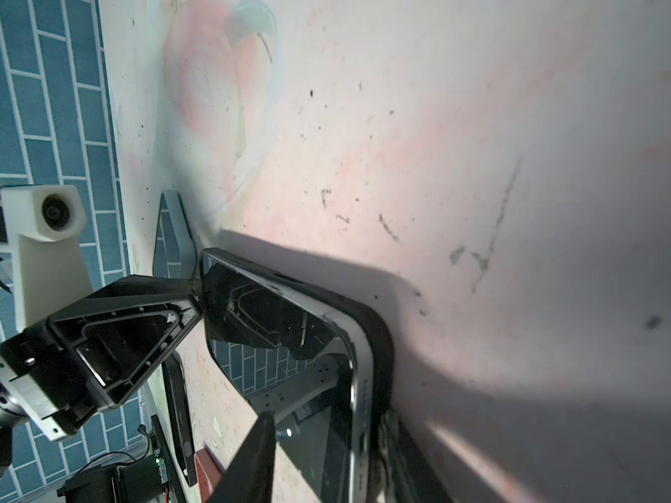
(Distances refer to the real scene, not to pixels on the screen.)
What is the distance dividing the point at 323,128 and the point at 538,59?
6.4 cm

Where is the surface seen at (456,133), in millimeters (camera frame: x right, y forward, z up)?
(30, 73, 27)

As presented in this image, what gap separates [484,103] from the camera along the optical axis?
6.8 cm

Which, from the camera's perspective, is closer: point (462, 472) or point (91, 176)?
point (462, 472)

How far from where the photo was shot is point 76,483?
0.396 metres

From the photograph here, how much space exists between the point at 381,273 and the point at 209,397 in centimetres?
23.8

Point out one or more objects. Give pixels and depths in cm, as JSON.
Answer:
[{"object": "screen", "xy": [283, 348], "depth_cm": 11.5}, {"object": "case", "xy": [383, 344], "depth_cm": 9.0}]

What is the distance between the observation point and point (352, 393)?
85 millimetres

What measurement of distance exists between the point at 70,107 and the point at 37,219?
0.529 metres

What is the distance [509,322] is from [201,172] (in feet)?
0.670

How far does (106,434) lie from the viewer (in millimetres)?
688

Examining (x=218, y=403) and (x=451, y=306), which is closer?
(x=451, y=306)

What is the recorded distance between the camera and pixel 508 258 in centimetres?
6.7

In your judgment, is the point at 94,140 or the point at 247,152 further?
the point at 94,140

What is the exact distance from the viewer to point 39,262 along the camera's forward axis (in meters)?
0.159

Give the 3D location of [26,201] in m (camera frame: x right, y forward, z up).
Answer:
(-0.167, 0.146, 0.025)

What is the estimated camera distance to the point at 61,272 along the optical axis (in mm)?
173

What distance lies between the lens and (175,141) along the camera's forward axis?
23.8 cm
